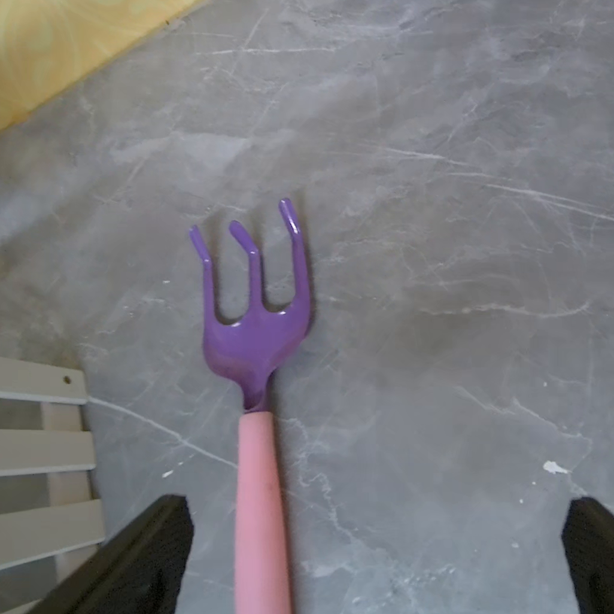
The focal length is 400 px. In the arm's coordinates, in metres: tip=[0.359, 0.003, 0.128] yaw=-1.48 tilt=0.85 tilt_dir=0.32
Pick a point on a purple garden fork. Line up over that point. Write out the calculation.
Purple garden fork: pixel (258, 331)
Spot straight below the gripper: (430, 484)
Gap right in the picture: about -0.096 m
Gap up in the picture: about 0.075 m
Picture right, in the arm's axes = (cos(yaw), sin(yaw)) = (cos(-1.48), sin(-1.48)) = (0.091, -0.996)
Picture up, in the arm's axes = (-sin(yaw), cos(yaw)) = (0.996, 0.091)
Move = gap right * picture right + gap up * picture up = -0.096 * (0.091, -0.996) + 0.075 * (0.996, 0.091) = (0.066, 0.102) m
New position = tip + move = (0.359, 0.003) + (0.066, 0.102) = (0.425, 0.105) m
Length of the move = sqrt(0.066^2 + 0.102^2) = 0.121 m
Already lined up (within 0.02 m)? 0.121 >= 0.02, so no
